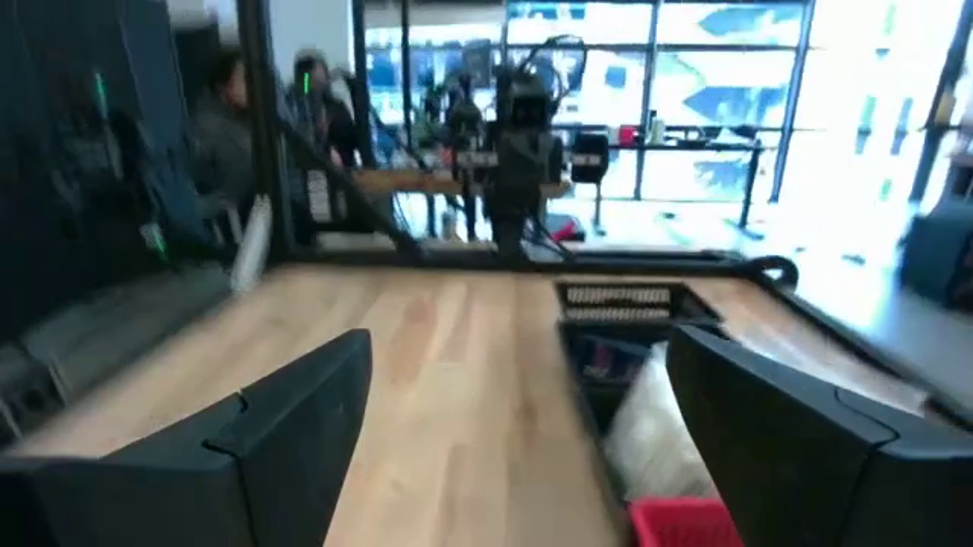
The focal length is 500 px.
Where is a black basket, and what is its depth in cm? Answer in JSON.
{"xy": [599, 303], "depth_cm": 58.7}
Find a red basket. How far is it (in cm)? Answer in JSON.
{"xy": [674, 521], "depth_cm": 24.9}
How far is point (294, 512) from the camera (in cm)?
7.2
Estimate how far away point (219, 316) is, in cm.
60.5
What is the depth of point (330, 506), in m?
0.085
